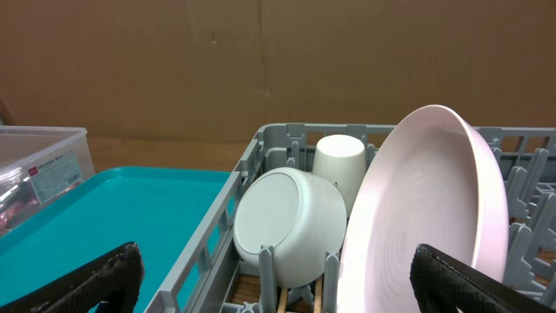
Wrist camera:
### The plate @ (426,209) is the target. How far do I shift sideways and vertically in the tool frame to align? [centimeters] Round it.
Right: 11cm / down: 5cm

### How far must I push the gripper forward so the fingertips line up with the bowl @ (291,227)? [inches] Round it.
5in

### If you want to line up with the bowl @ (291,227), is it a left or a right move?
Right

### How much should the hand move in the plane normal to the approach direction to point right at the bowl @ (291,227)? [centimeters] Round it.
Right: 1cm / down: 8cm

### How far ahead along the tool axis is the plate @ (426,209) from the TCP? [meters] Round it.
0.11m

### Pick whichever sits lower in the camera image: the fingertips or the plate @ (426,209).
The fingertips

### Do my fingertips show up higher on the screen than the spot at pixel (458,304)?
Yes

